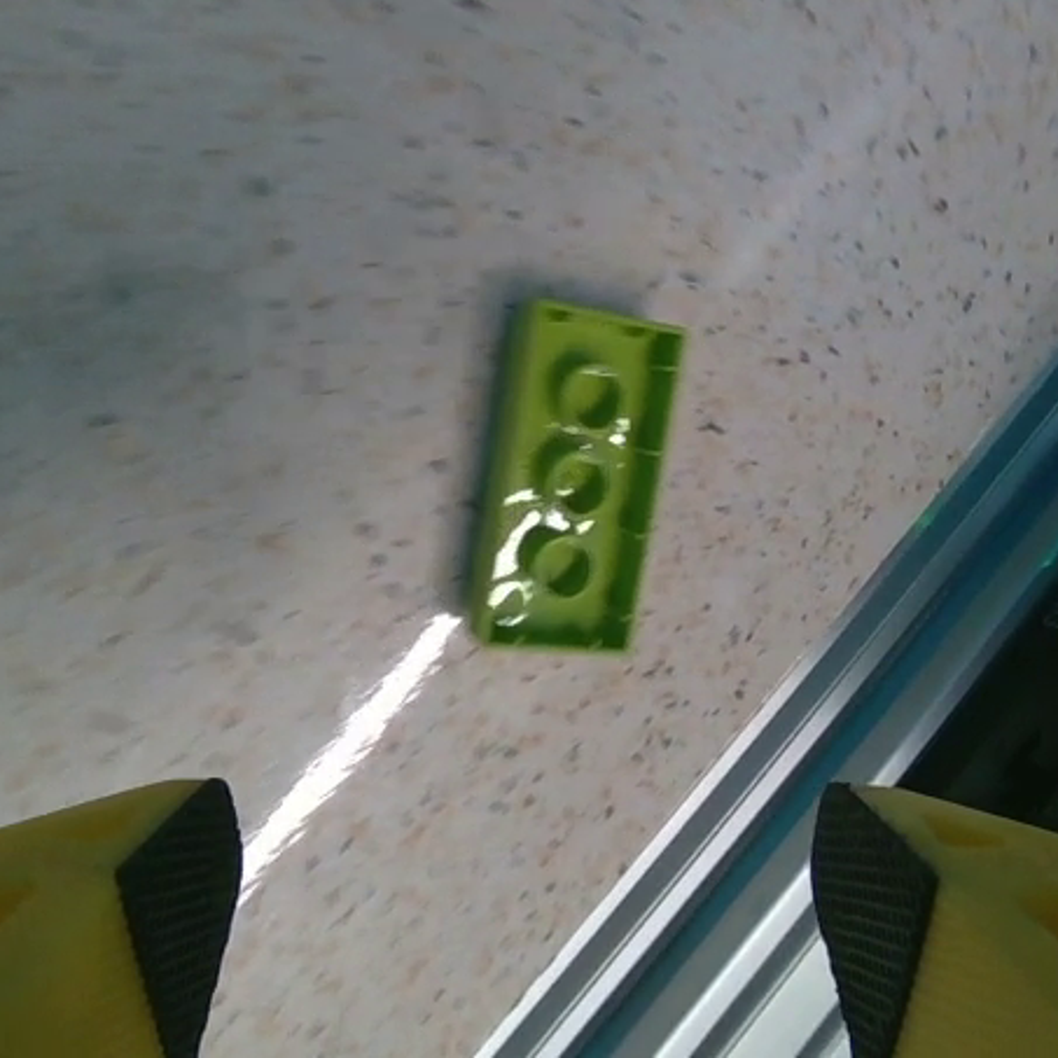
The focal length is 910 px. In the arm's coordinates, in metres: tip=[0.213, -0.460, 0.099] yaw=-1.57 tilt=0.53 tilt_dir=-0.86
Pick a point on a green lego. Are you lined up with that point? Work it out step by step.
Green lego: pixel (573, 479)
Spot straight below the gripper: (348, 623)
Gap right in the picture: about 0.041 m
Gap up in the picture: about 0.026 m
Picture right, in the arm's axes = (cos(yaw), sin(yaw)) = (cos(-1.57), sin(-1.57)) = (0.001, -1.000)
Picture up, in the arm's axes = (-sin(yaw), cos(yaw)) = (1.000, 0.001)
Move = gap right * picture right + gap up * picture up = 0.041 * (0.001, -1.000) + 0.026 * (1.000, 0.001) = (0.026, -0.041) m
Target = tip + move = (0.213, -0.460) + (0.026, -0.041) = (0.239, -0.501) m
Distance to move = sqrt(0.026^2 + (-0.041)^2) = 0.049 m
Lined up (within 0.02 m)? 0.049 >= 0.02, so no
